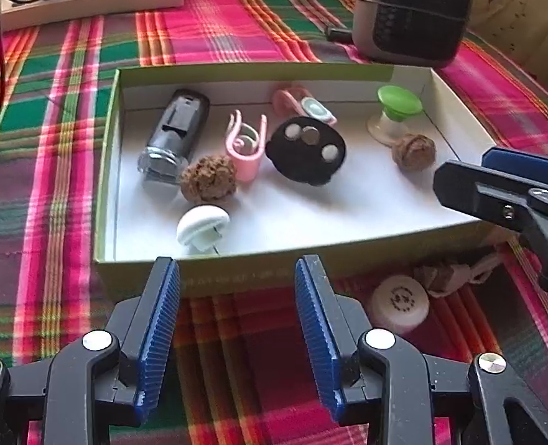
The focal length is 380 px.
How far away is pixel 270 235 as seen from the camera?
19.8 centimetres

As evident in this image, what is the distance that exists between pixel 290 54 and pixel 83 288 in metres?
0.267

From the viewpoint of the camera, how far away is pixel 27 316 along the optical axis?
0.149m

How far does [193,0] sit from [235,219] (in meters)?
0.328

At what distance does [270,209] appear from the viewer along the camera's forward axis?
8.24 inches

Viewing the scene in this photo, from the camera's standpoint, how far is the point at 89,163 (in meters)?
0.211

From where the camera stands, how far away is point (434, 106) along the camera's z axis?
0.911 feet

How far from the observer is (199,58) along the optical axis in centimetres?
29.8

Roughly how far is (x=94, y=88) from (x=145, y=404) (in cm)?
25.7

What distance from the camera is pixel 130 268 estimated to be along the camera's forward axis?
141 millimetres

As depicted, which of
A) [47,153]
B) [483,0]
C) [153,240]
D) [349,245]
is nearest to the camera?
[349,245]

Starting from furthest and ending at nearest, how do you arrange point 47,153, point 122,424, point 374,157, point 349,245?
1. point 374,157
2. point 47,153
3. point 349,245
4. point 122,424

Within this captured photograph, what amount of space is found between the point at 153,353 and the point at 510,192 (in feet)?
0.401

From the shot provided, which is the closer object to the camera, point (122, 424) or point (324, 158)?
point (122, 424)

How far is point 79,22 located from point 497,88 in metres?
0.469

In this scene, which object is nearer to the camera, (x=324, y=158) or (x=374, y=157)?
(x=324, y=158)

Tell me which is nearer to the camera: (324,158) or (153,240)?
(153,240)

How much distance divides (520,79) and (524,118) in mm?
115

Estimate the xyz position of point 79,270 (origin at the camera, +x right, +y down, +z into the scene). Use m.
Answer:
(-0.094, 0.026, 0.170)

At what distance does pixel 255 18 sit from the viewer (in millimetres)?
368

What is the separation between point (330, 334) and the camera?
0.088 metres

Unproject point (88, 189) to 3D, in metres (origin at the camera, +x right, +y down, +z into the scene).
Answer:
(-0.105, -0.017, 0.199)

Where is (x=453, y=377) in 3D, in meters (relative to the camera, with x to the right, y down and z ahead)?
(0.041, 0.036, 0.075)
